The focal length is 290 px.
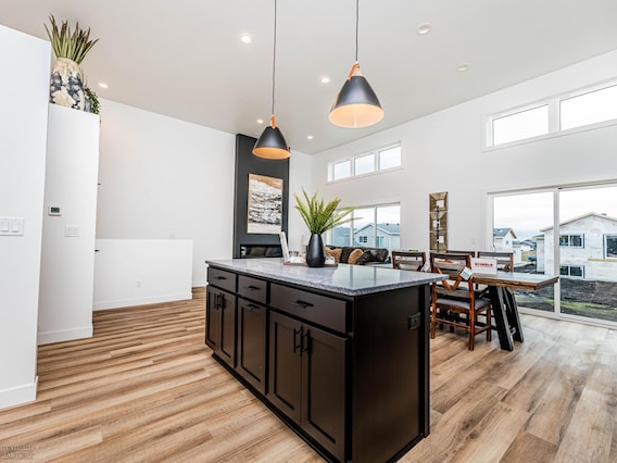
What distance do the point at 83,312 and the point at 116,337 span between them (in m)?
0.44

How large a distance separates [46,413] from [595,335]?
5.37 metres

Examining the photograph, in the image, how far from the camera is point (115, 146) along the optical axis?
18.3 feet

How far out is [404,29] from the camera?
3.37 metres

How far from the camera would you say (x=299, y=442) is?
159cm

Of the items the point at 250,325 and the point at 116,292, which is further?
the point at 116,292

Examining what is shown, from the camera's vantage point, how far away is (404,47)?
12.1ft

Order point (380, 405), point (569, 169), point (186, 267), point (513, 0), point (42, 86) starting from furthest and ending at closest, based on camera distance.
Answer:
point (186, 267)
point (569, 169)
point (513, 0)
point (42, 86)
point (380, 405)

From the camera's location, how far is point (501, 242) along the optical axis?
4745mm

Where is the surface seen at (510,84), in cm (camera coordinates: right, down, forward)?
(323, -236, 448)

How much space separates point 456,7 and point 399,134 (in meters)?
3.28

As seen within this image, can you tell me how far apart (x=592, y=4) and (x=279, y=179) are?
611 centimetres

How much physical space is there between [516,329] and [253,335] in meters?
3.02

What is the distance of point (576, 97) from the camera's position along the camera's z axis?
13.2 ft

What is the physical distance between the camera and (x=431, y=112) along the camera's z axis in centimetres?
555

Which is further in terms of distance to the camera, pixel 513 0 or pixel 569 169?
pixel 569 169

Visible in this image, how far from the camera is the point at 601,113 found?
3792 mm

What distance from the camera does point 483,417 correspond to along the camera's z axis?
178 centimetres

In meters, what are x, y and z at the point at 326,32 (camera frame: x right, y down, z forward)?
(0.22, -2.43, 3.48)

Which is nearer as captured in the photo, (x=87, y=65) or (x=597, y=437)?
(x=597, y=437)

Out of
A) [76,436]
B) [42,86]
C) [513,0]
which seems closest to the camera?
[76,436]

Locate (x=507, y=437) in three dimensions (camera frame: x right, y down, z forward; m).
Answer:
(1.15, 1.18, 1.61)

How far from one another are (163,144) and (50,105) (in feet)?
10.5
